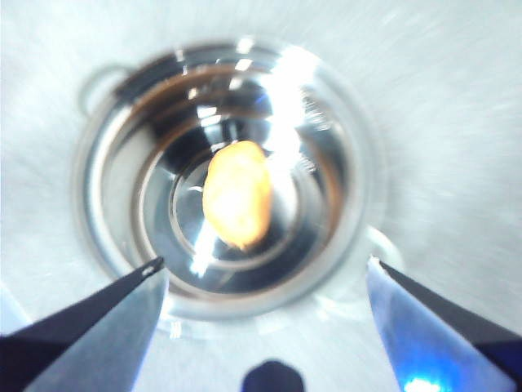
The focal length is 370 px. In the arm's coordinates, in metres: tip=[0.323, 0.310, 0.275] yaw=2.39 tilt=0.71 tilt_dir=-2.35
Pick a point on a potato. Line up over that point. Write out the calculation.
Potato: pixel (238, 194)
Going straight down, the gripper lands at: (260, 295)
Gap right in the picture: about -0.019 m
Gap up in the picture: about 0.082 m
Picture right, in the arm's axes = (cos(yaw), sin(yaw)) = (cos(2.39), sin(2.39)) = (-0.731, 0.683)
Picture up, in the arm's axes = (-sin(yaw), cos(yaw)) = (-0.683, -0.731)
Move = gap right * picture right + gap up * picture up = -0.019 * (-0.731, 0.683) + 0.082 * (-0.683, -0.731) = (-0.042, -0.073) m
New position = tip + move = (0.323, 0.310) + (-0.042, -0.073) = (0.281, 0.237) m
Length of the move = sqrt((-0.042)^2 + (-0.073)^2) = 0.084 m
Lined up before moving (within 0.02 m)? 0.084 >= 0.02, so no
